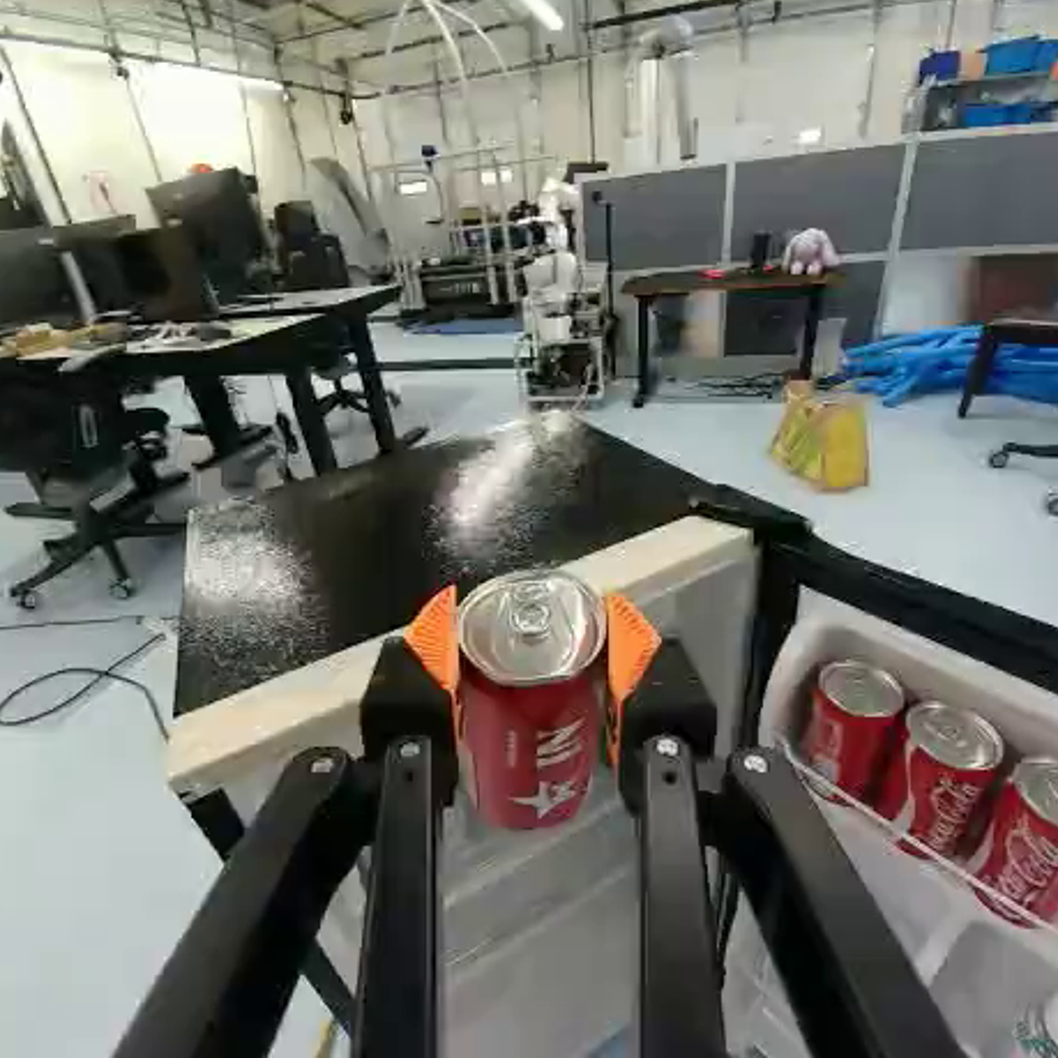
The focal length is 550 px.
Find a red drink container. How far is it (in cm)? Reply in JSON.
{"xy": [941, 771], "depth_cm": 34.4}
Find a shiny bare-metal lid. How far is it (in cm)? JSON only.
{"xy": [531, 625], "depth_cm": 17.3}
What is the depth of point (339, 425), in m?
3.372
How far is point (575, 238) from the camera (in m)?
3.341
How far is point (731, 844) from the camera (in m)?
0.118
